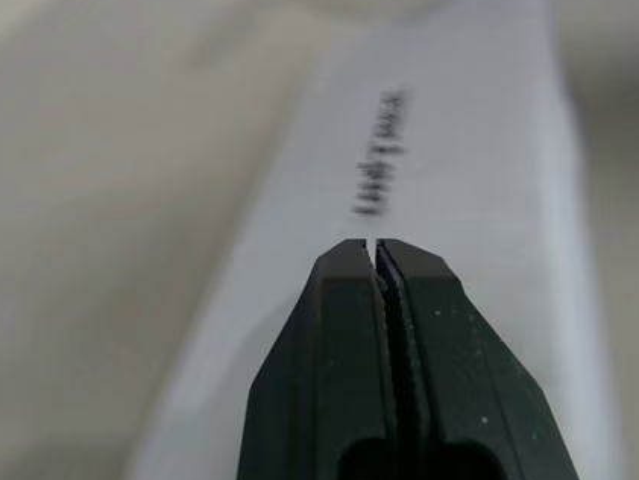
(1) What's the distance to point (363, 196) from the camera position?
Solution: 0.129 m.
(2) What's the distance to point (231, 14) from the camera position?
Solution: 0.306 m.
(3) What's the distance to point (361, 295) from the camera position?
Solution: 0.073 m.
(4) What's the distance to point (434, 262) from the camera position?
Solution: 0.083 m.
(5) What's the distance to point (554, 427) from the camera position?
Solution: 0.062 m.
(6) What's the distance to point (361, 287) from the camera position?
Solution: 0.074 m.
